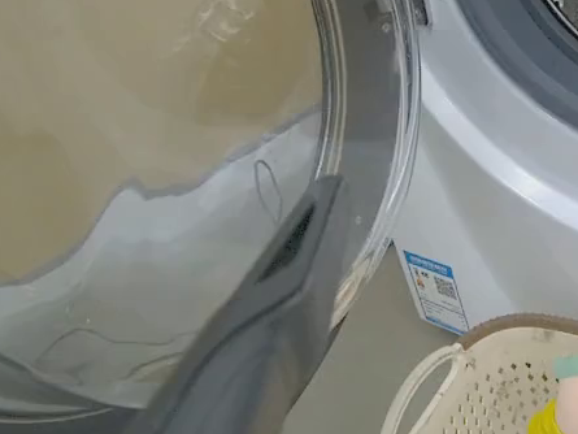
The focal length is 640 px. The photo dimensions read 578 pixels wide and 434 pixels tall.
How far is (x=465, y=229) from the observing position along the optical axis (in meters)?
0.60

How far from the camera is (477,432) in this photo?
57.8 centimetres

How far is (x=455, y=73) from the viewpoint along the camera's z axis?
0.51 metres

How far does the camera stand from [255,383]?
3.13 inches

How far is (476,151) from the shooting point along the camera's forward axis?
528 millimetres

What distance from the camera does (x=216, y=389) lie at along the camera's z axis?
78 millimetres
